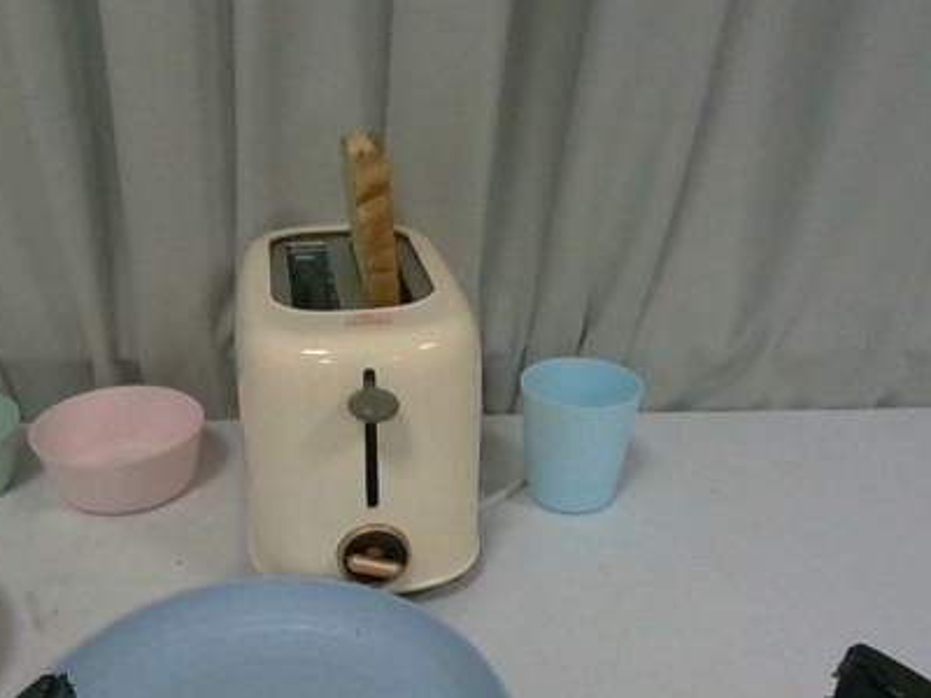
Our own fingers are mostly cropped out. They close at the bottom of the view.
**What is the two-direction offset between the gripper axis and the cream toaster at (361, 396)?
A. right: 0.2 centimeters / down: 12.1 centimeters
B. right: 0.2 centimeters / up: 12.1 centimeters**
A

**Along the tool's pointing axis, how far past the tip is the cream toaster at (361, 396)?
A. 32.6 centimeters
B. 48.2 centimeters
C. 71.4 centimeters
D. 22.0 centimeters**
A

